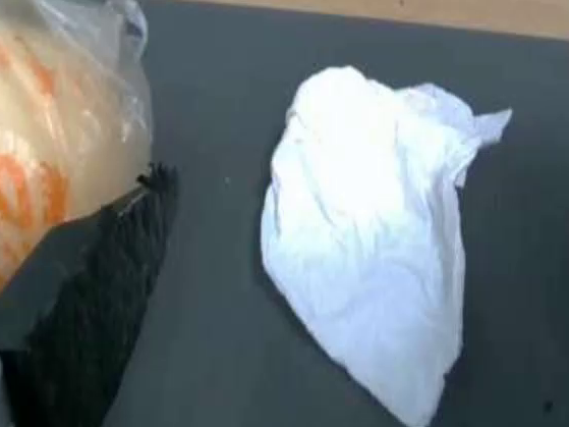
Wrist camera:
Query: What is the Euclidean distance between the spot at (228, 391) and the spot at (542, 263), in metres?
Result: 0.114 metres
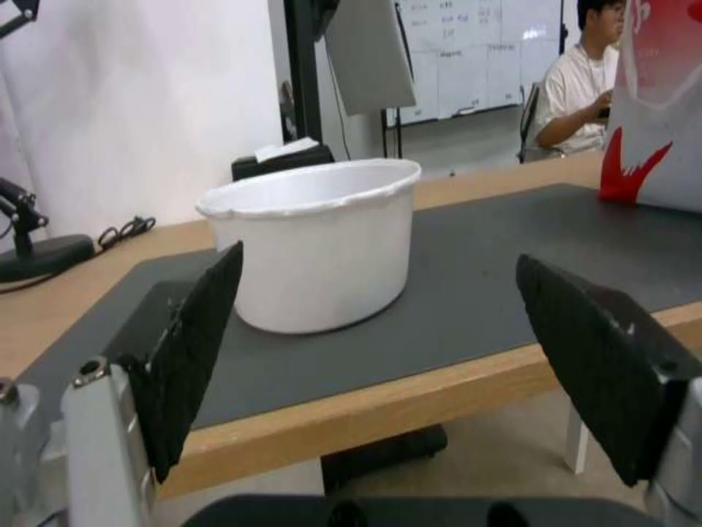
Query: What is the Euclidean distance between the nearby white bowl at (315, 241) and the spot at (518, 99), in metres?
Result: 3.312 metres
